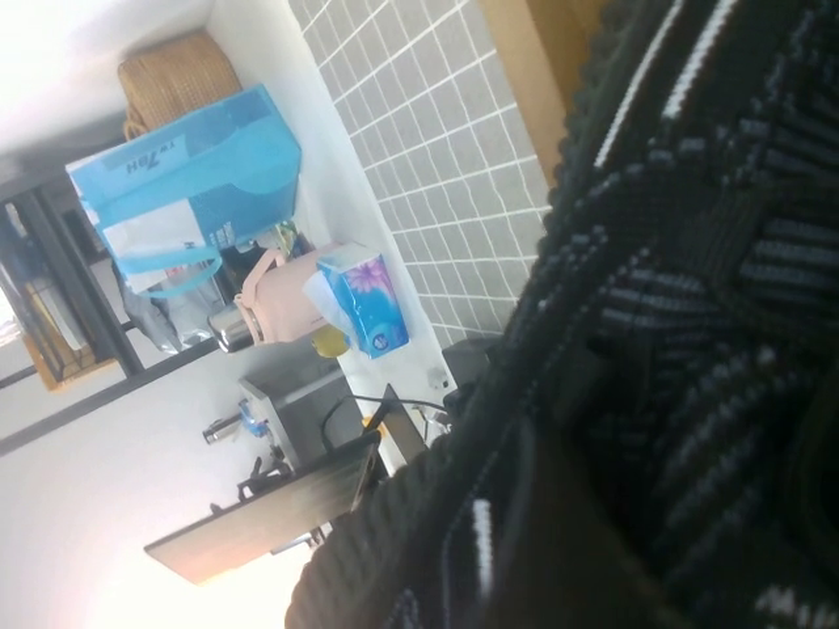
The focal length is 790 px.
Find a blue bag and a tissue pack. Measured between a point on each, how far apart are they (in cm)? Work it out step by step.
Blue bag: pixel (184, 169), depth ≈ 110.0 cm
Tissue pack: pixel (361, 296), depth ≈ 103.0 cm
Difference in the image plane ≈ 30.7 cm
Depth difference = 110.0 - 103.0 = 7.0 cm
Straight-line distance = sqrt(difference in the image plane^2 + depth difference^2) = sqrt(30.7^2 + 7.0^2) = 31.5 cm
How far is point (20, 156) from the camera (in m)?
1.690
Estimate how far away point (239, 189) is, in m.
1.125
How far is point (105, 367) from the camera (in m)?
1.769
